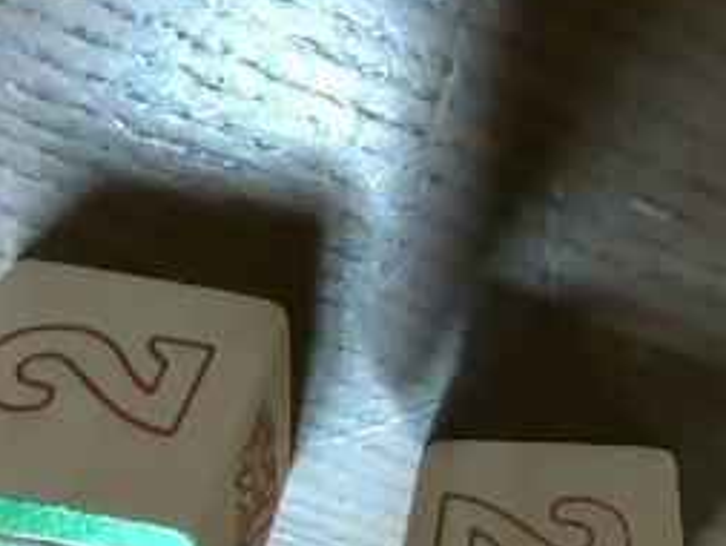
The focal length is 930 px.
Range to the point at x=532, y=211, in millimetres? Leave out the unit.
87
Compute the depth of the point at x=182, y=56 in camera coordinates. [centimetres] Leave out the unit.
8.5
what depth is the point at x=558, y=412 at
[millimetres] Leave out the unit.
102
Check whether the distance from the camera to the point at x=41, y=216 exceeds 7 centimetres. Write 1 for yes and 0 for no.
1
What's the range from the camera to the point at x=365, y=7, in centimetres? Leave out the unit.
7.9
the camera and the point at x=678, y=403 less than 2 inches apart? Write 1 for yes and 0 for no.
0
